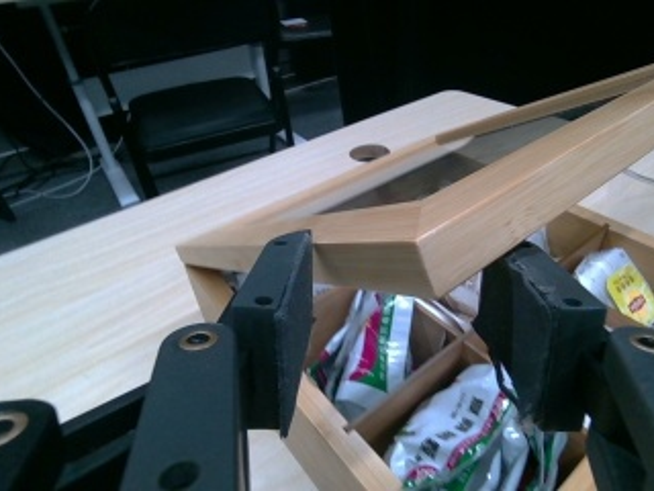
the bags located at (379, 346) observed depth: 222 millimeters
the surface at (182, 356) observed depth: 67 millimeters
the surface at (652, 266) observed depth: 251 millimeters
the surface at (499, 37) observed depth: 1152 millimeters
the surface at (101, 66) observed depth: 1069 millimeters
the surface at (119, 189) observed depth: 1750 millimeters
